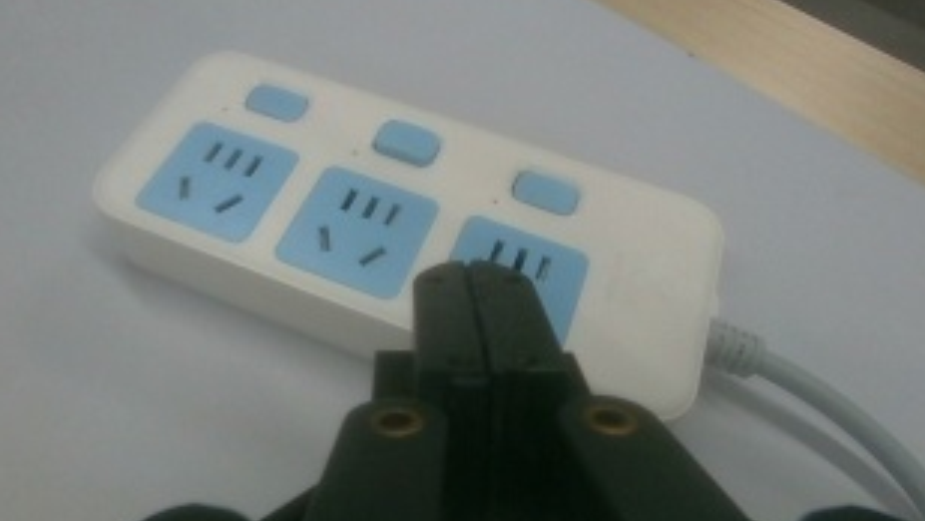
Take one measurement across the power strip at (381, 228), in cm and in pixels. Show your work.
Real size ≈ 16.4 cm
Edge pixels: (128, 144), (705, 336)
Apparent size = √((705 - 128)² + (336 - 144)²) = 608 px
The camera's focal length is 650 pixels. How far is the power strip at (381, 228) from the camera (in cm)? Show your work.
Depth = focal length × real size / apparent size = 650 × 16.4 / 608 = 17.5 cm
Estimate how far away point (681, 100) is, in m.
0.248
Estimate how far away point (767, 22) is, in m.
0.313
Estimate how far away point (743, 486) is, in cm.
17.2
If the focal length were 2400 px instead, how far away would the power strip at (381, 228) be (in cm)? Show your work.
Depth = focal length × real size / apparent size = 2400 × 16.4 / 608 = 64.7 cm
